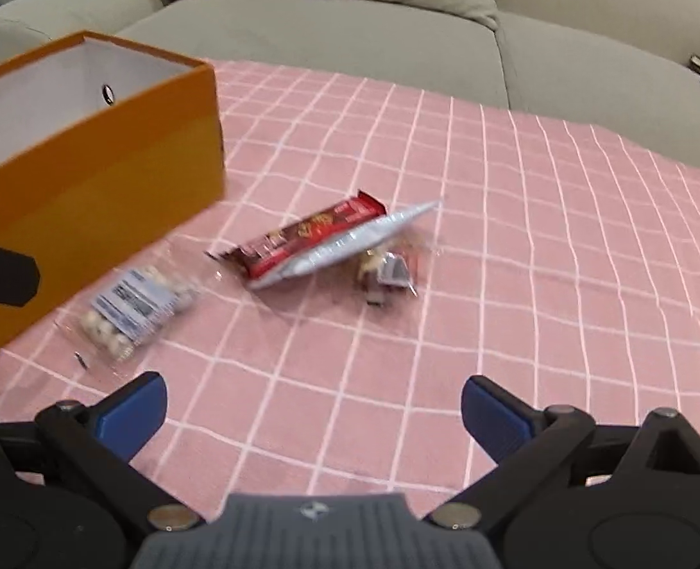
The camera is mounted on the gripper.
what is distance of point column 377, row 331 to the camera 11.7 in
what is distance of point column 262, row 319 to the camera 11.7 in
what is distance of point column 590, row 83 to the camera 26.1 in
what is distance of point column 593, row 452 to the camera 3.3 in
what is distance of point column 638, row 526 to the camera 2.0 in
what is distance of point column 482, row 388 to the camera 4.7 in
